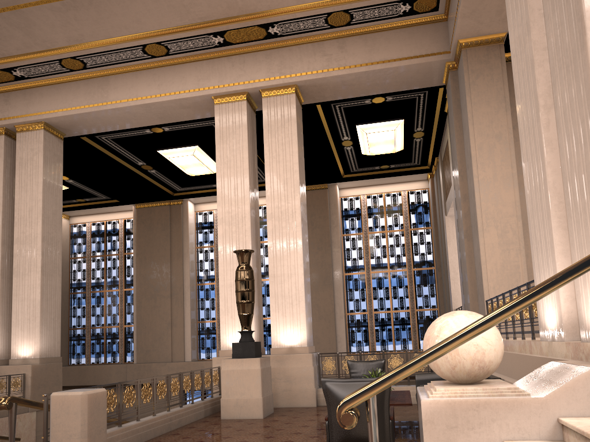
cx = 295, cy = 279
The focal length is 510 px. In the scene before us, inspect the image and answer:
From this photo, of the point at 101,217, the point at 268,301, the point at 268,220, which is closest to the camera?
the point at 268,220

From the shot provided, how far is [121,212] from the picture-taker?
19.0 metres

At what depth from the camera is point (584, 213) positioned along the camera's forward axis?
3.25 metres

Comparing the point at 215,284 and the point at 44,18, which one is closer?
the point at 44,18

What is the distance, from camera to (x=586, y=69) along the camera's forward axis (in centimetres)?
307

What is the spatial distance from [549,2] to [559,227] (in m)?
1.62

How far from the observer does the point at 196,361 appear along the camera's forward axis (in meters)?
17.2

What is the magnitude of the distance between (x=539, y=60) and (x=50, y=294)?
34.6 ft

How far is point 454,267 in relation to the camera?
13.9m

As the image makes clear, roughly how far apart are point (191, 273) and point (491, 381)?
15.2 meters

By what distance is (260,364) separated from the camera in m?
8.17

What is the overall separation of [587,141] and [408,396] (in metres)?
4.02

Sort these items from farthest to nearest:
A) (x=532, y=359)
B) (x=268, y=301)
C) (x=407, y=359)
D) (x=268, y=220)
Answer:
(x=268, y=301) > (x=268, y=220) > (x=407, y=359) > (x=532, y=359)

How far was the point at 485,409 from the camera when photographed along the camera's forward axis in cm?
289

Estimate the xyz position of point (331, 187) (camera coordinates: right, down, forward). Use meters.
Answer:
(1.22, -3.05, 16.92)

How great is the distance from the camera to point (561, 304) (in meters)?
3.85

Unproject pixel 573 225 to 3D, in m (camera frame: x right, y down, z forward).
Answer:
(1.90, -0.37, 3.48)

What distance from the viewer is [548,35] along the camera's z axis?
370 centimetres

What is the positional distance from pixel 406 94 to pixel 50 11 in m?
7.21

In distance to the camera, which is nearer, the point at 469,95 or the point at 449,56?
the point at 469,95

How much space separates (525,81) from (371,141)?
9.11 metres

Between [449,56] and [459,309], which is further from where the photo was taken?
[459,309]

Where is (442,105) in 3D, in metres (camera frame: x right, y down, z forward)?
(3.35, -3.97, 11.56)
